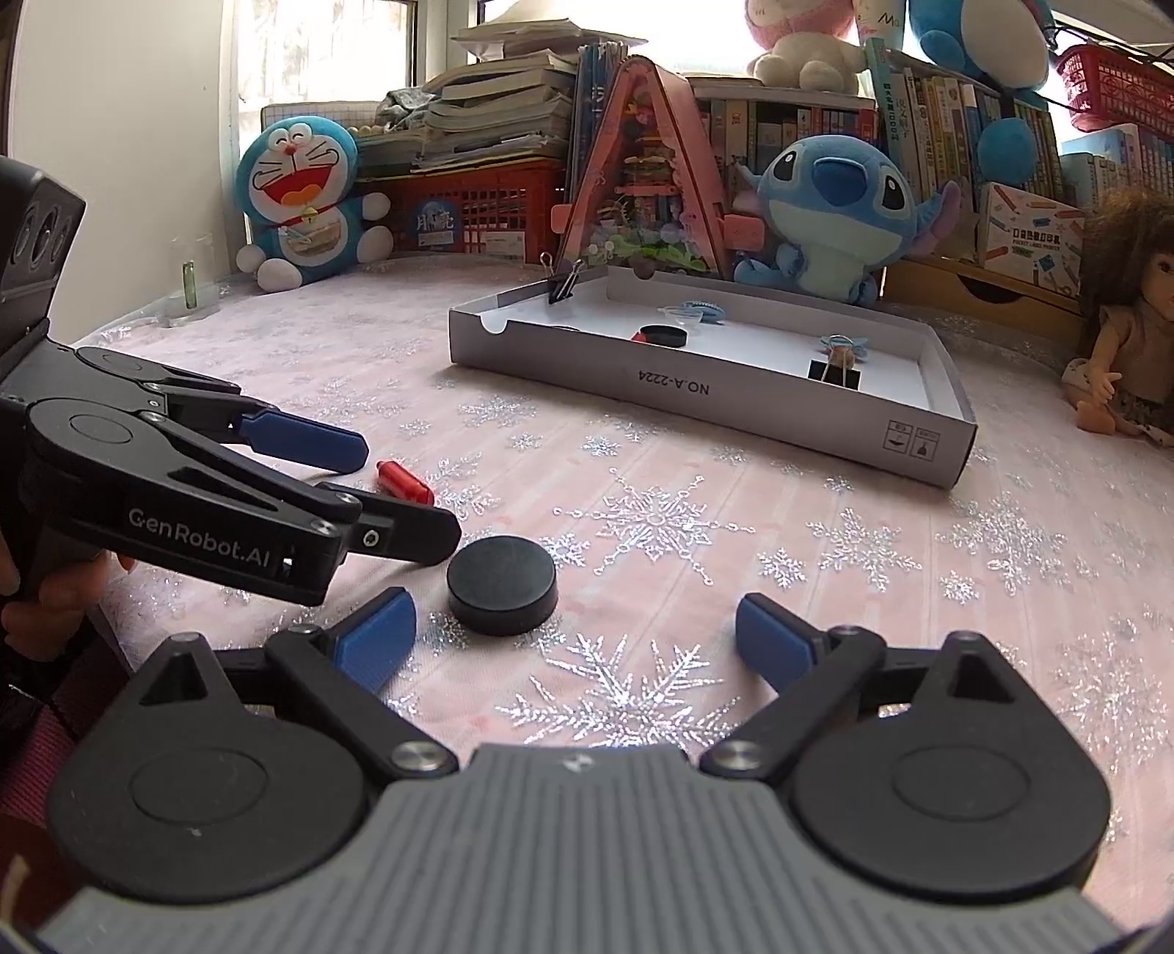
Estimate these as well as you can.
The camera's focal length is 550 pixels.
Does the black disc need to move down or up in the image so that it reaches the blue cat plush?
up
If the blue cat plush is the reference, is the black disc farther from the camera or closer?
closer
Suppose the fingers open to 47 mm. Is the black disc narrow enough to slip between them?
yes
which direction does the blue cat plush need to be dragged to reach the black disc, right or left?
right
